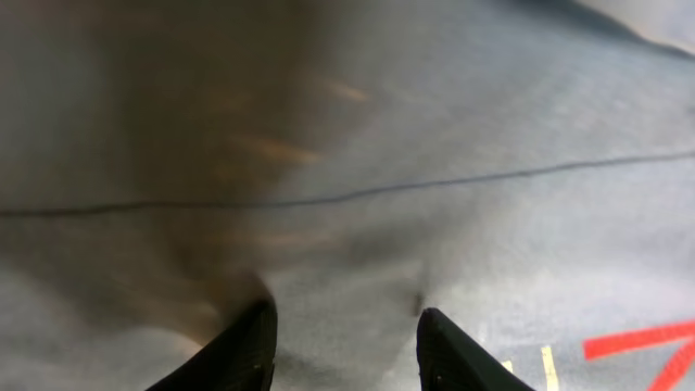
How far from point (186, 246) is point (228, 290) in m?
0.02

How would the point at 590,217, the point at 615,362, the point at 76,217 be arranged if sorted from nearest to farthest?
the point at 76,217
the point at 590,217
the point at 615,362

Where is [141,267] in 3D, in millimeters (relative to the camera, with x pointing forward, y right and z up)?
(85, -50, -17)

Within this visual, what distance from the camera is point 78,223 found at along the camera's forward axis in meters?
0.08

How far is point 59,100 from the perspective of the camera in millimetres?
68

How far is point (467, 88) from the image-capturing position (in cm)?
8.0

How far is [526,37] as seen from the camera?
0.253 ft

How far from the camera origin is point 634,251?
10.9 centimetres

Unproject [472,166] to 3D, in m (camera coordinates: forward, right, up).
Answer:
(0.088, 0.031, 0.007)

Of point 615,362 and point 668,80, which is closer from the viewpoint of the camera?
point 668,80

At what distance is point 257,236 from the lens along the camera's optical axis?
0.09 meters

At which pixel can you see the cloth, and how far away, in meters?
(456, 129), 0.083 meters

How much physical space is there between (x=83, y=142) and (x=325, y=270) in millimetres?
61

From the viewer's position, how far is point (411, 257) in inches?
3.77

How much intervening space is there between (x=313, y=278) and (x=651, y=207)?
3.98 inches

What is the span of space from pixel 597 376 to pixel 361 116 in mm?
133

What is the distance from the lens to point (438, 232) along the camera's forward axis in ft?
0.31
